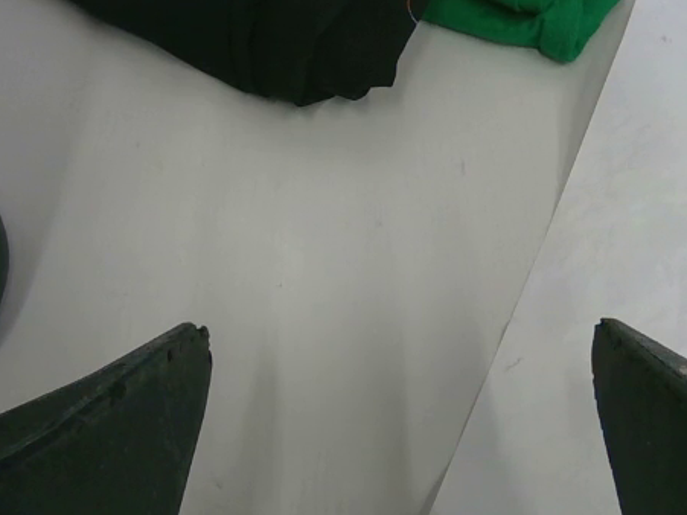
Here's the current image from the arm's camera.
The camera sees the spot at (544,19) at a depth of 10 inches.
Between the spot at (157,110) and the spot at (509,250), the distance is 5 inches.
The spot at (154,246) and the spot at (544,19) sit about 6 inches from each other.
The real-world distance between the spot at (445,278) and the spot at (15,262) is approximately 5 inches.
